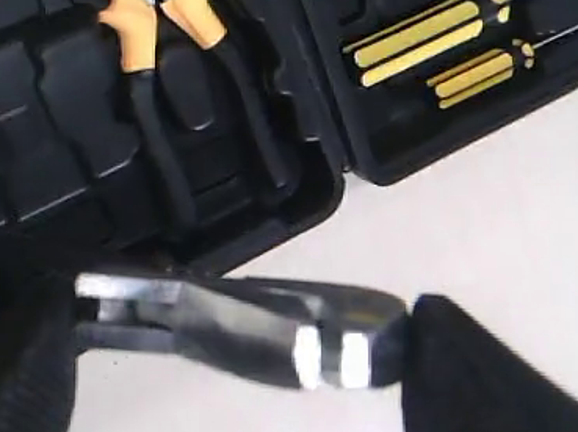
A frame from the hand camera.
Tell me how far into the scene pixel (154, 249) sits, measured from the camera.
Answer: ~29.2 centimeters.
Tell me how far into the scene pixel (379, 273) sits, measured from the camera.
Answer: ~36.2 centimeters.
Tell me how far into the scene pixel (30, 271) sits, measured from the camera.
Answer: ~27.2 centimeters.
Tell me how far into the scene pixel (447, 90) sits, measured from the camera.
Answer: ~32.7 centimeters.
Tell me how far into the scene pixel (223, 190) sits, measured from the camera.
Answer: ~29.8 centimeters.
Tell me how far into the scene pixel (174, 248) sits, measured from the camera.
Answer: ~29.4 centimeters.
